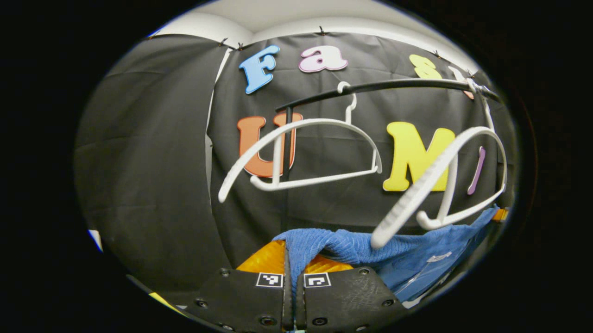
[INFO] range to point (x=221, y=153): 23.4 inches
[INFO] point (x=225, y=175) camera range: 24.0 inches
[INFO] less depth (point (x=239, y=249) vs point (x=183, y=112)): point (x=183, y=112)
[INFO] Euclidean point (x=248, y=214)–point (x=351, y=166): 18.9 inches
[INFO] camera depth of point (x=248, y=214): 23.8 inches
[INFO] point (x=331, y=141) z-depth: 18.8 inches
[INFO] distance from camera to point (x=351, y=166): 18.3 inches
